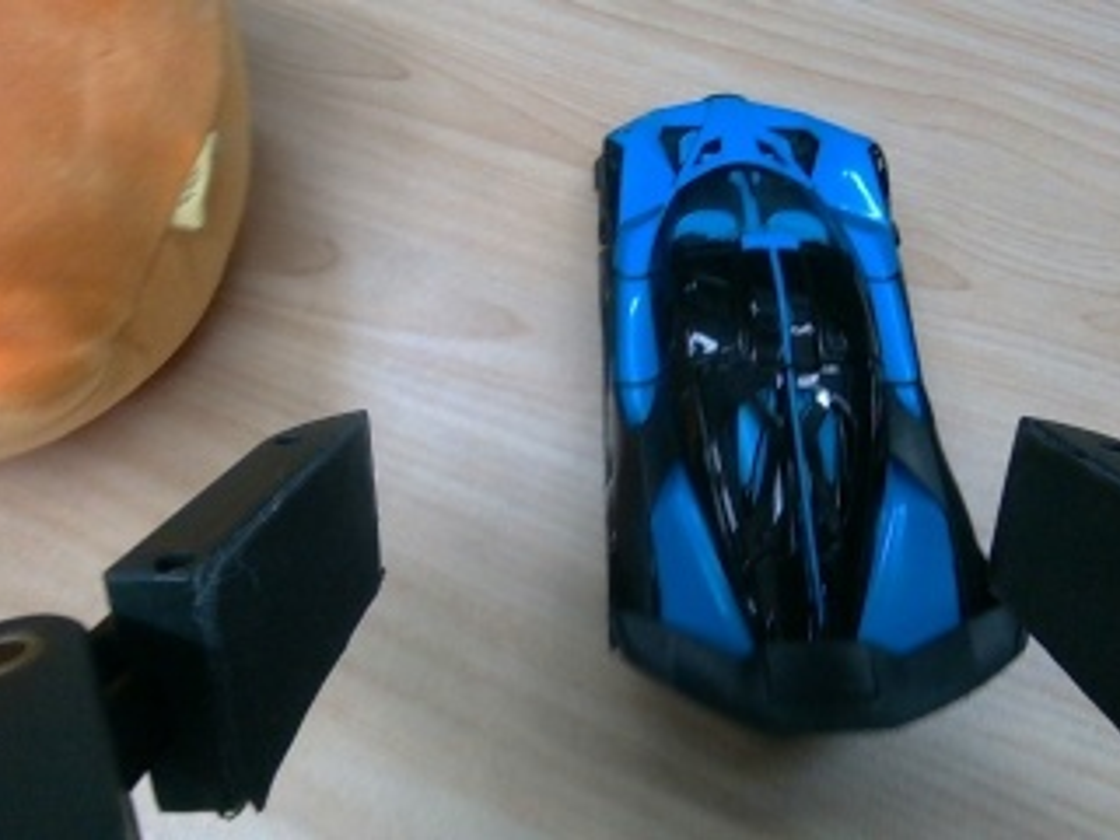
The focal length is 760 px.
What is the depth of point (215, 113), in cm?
14.4
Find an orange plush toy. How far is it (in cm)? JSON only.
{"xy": [61, 106], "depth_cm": 12.2}
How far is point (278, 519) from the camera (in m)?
0.069
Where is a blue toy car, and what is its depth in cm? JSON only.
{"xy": [803, 603], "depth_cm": 12.6}
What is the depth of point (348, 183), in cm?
19.8
